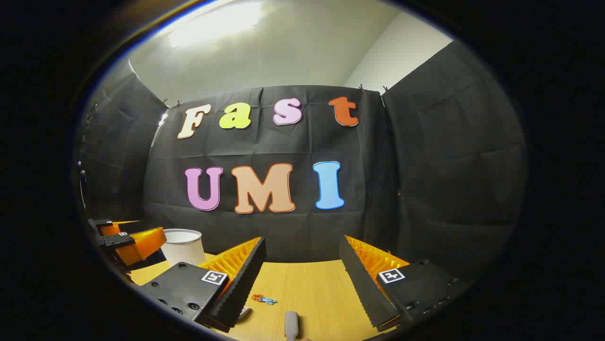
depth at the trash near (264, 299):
37.4 cm
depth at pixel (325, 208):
82.2 cm
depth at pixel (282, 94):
96.4 cm
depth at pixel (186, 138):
87.8 cm
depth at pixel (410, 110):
73.6 cm
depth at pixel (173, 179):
82.2 cm
